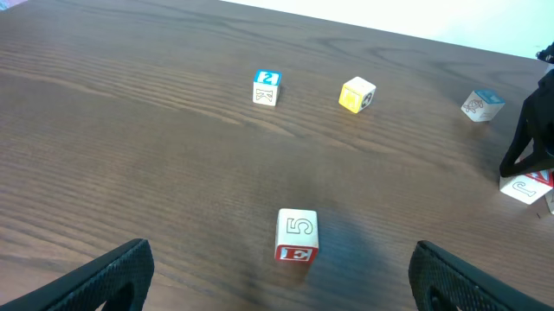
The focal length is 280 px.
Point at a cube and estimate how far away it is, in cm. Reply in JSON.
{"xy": [483, 104], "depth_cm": 35.3}
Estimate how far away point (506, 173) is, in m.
0.287
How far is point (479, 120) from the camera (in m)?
0.369
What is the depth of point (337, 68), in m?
0.428
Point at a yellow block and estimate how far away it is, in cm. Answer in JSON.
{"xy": [351, 98], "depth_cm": 35.0}
